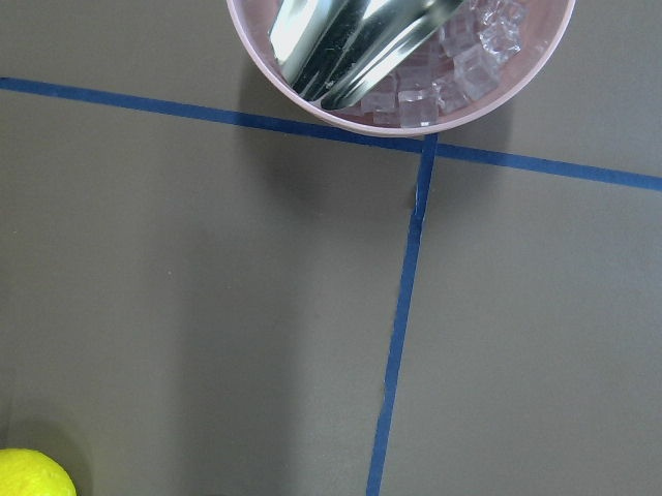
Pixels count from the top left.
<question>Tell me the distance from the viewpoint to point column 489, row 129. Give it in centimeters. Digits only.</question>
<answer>36.0</answer>
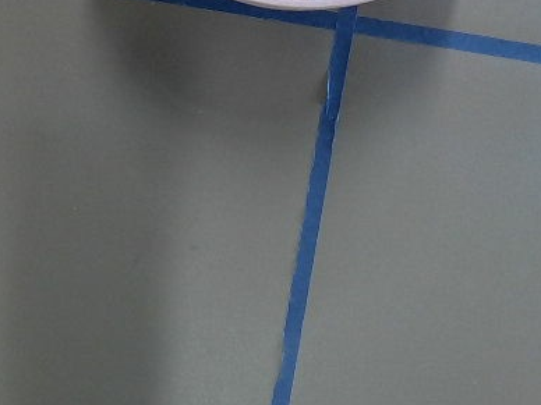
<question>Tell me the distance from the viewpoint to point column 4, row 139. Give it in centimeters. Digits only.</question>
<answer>35.3</answer>
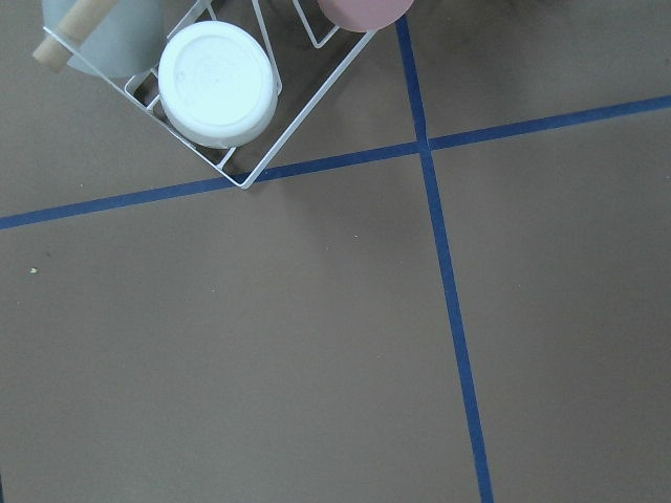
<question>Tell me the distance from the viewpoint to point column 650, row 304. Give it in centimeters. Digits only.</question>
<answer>39.0</answer>
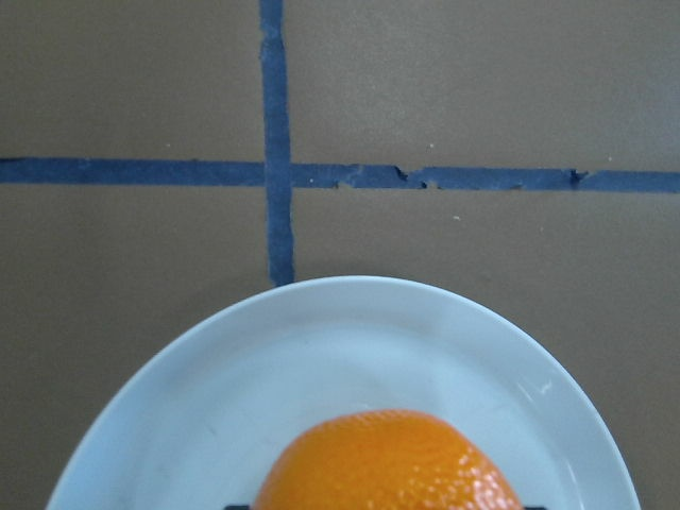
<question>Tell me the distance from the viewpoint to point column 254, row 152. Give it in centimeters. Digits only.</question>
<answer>18.5</answer>
